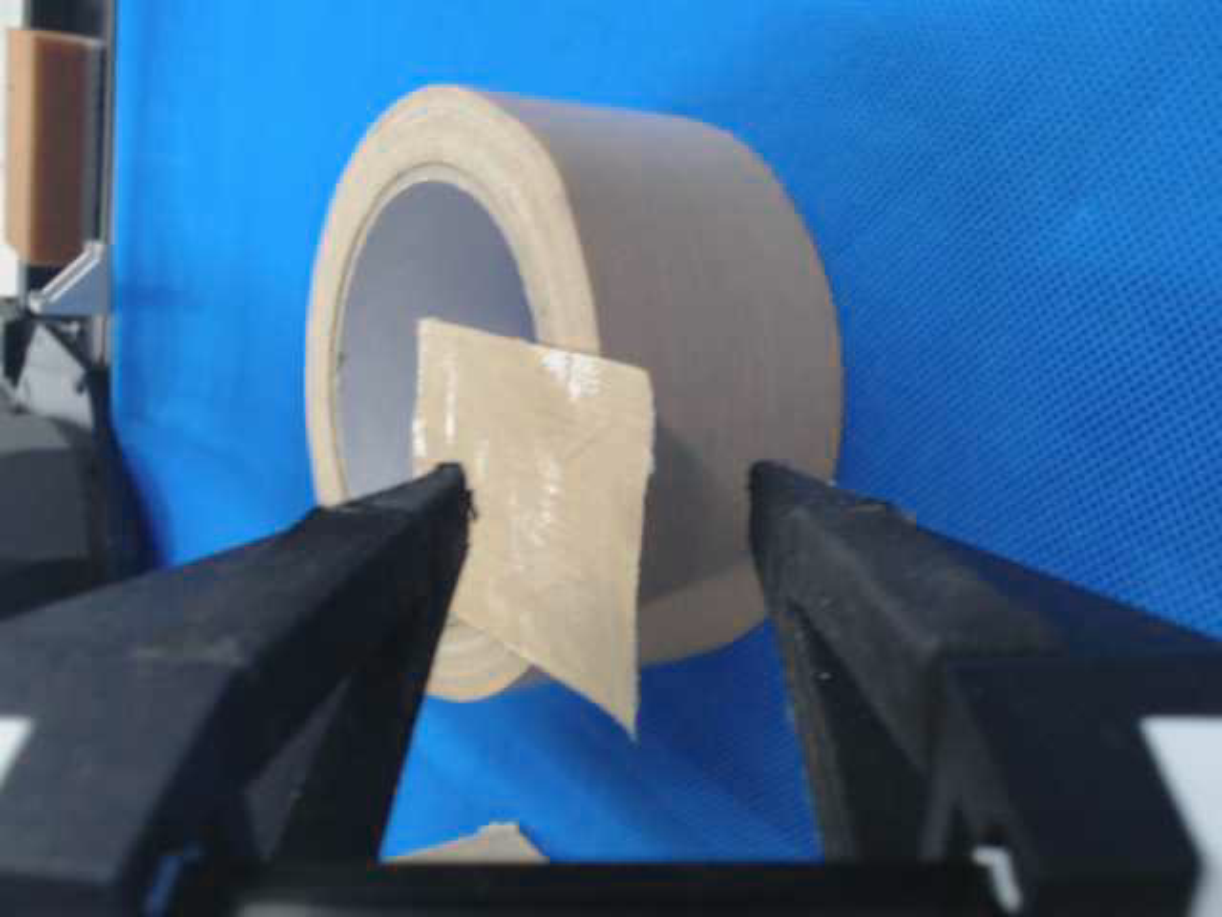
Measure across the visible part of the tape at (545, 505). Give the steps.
Physical size ~ 5.0 cm
Edge pixels: (517, 679), (538, 343)
Size in the image = sqrt((538 - 517)**2 + (679 - 343)**2) = 337 px
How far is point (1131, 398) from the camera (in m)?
0.142
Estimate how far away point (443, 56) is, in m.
0.277
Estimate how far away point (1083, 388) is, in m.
0.147
